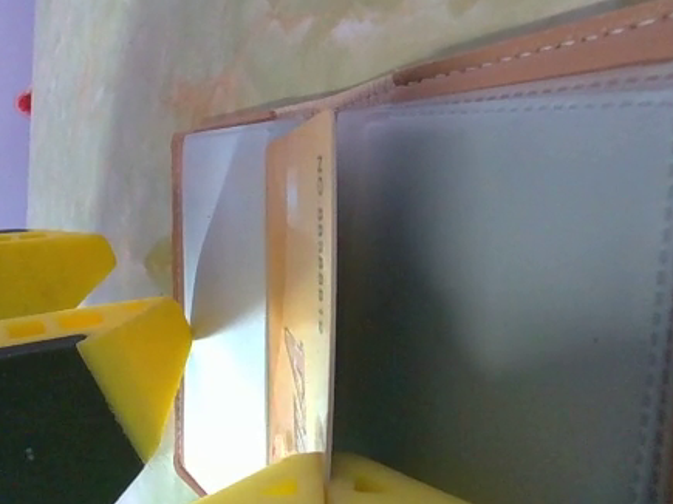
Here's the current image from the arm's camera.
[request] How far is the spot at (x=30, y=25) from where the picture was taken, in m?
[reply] 0.623 meters.
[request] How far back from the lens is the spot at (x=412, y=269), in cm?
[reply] It's 10.1 centimeters away.
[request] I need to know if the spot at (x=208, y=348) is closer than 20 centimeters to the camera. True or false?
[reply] true
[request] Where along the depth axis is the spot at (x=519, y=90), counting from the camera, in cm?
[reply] 8.5 centimeters.
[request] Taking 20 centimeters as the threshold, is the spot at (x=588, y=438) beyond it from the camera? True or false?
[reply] false
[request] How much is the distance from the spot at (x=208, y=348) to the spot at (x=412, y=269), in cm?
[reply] About 8.7 centimeters.
